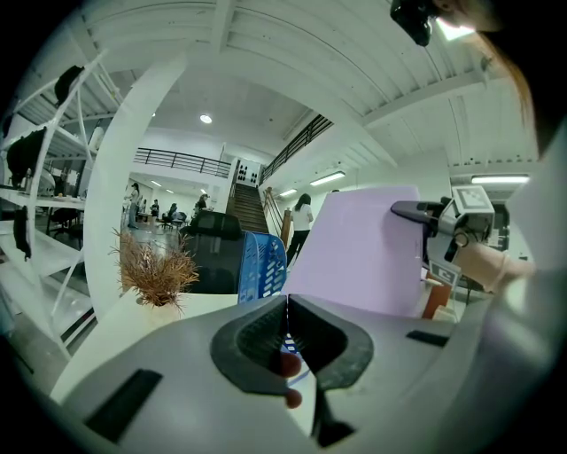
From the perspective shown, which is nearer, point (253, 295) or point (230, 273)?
point (253, 295)

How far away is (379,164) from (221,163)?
6570 mm

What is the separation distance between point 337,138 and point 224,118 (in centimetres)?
576.8

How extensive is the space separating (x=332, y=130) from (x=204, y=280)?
2.816 meters

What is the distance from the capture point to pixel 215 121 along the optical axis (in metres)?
4.812

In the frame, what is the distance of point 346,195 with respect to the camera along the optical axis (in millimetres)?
310

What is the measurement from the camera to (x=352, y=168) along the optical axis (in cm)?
298.4

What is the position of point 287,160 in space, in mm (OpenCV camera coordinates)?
(62, -2026, 3739)

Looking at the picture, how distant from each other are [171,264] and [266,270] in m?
0.257

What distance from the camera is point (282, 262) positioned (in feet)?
1.165

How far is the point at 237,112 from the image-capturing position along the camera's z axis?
450.2cm

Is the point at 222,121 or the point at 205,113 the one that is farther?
the point at 222,121

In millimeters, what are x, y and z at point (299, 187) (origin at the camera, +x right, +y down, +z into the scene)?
(509, -1539, 4856)

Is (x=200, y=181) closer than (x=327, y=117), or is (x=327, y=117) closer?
(x=327, y=117)

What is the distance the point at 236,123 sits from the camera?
5261 mm

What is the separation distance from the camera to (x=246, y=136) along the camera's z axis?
5695 millimetres

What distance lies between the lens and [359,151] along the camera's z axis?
2.262m

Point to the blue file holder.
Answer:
(261, 267)
